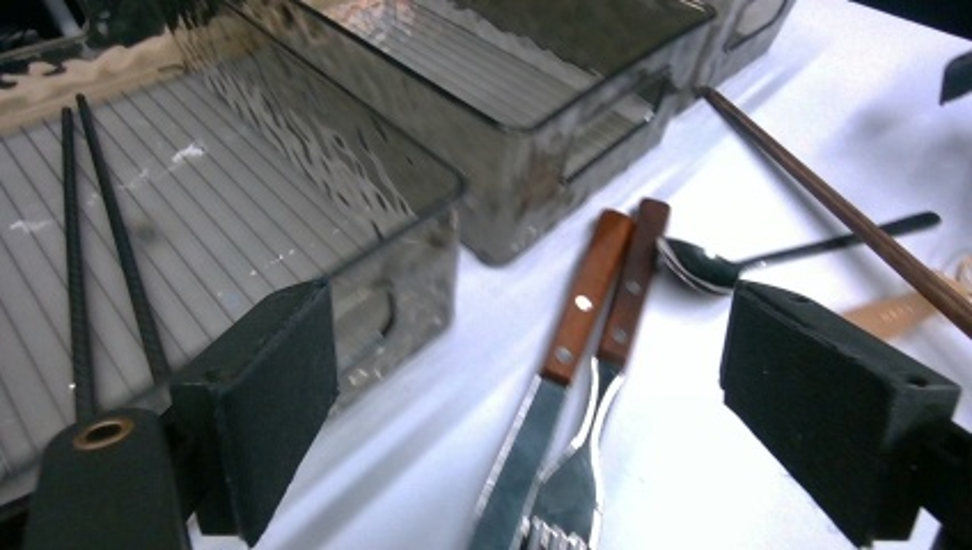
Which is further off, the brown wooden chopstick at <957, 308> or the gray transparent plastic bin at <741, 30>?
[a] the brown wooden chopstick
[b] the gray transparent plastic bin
b
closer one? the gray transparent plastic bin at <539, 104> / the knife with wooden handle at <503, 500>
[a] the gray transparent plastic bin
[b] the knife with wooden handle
b
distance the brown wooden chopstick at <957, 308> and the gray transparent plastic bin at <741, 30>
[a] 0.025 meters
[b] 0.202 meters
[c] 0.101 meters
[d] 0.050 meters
b
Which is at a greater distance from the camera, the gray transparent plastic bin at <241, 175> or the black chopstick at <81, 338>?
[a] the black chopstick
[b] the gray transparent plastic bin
b
